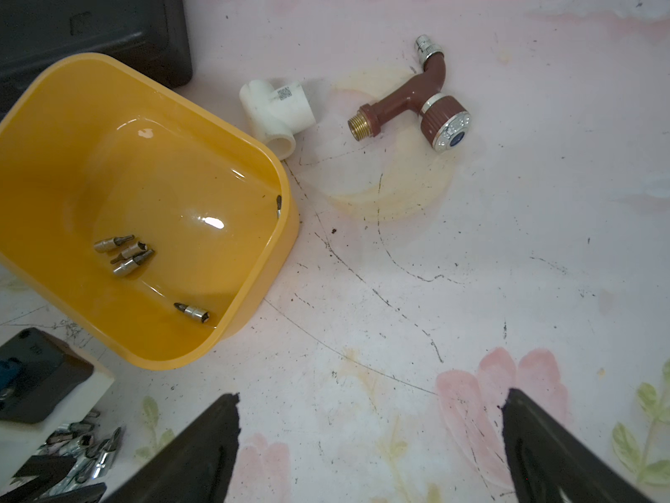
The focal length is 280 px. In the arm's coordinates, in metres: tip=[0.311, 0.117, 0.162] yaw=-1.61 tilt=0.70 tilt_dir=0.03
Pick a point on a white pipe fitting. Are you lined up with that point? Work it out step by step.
White pipe fitting: at (277, 110)
Where the gripper would land if lowered vertically: (378, 354)
Offset right in the picture ≈ -0.088 m
Offset up in the picture ≈ 0.190 m
Picture right, in the arm's axes = (cos(yaw), sin(yaw)) = (cos(-1.61), sin(-1.61)) = (-0.039, -0.999)
Picture up, in the arm's axes = (-sin(yaw), cos(yaw)) = (0.999, -0.039)
Move = offset right × picture right + offset up × picture up = -0.088 × (-0.039, -0.999) + 0.190 × (0.999, -0.039) = (0.193, 0.081) m
New position = tip + move = (0.311, 0.117) + (0.193, 0.081) = (0.504, 0.198) m
Distance to move = √(0.193² + 0.081²) = 0.209 m
Lined up (within 0.02 m)? 0.209 ≥ 0.02, so no
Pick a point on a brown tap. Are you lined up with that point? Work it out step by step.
Brown tap: at (420, 97)
Where the gripper would land if lowered vertically: (378, 354)
Offset right in the picture ≈ 0.037 m
Offset up in the picture ≈ 0.206 m
Picture right, in the arm's axes = (cos(yaw), sin(yaw)) = (cos(-1.61), sin(-1.61)) = (-0.039, -0.999)
Picture up, in the arm's axes = (-sin(yaw), cos(yaw)) = (0.999, -0.039)
Move = offset right × picture right + offset up × picture up = 0.037 × (-0.039, -0.999) + 0.206 × (0.999, -0.039) = (0.204, -0.045) m
New position = tip + move = (0.311, 0.117) + (0.204, -0.045) = (0.515, 0.072) m
Distance to move = √(0.204² + (-0.045)²) = 0.209 m
Lined up (within 0.02 m)? 0.209 ≥ 0.02, so no
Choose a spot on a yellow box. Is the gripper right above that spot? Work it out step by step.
Yellow box: at (104, 158)
Where the gripper would land if lowered vertically: (378, 354)
Offset right in the picture ≈ -0.275 m
Offset up in the picture ≈ 0.169 m
Picture right, in the arm's axes = (cos(yaw), sin(yaw)) = (cos(-1.61), sin(-1.61)) = (-0.039, -0.999)
Picture up, in the arm's axes = (-sin(yaw), cos(yaw)) = (0.999, -0.039)
Move = offset right × picture right + offset up × picture up = -0.275 × (-0.039, -0.999) + 0.169 × (0.999, -0.039) = (0.180, 0.268) m
New position = tip + move = (0.311, 0.117) + (0.180, 0.268) = (0.491, 0.385) m
Distance to move = √(0.180² + 0.268²) = 0.323 m
Lined up (within 0.02 m)? 0.323 ≥ 0.02, so no
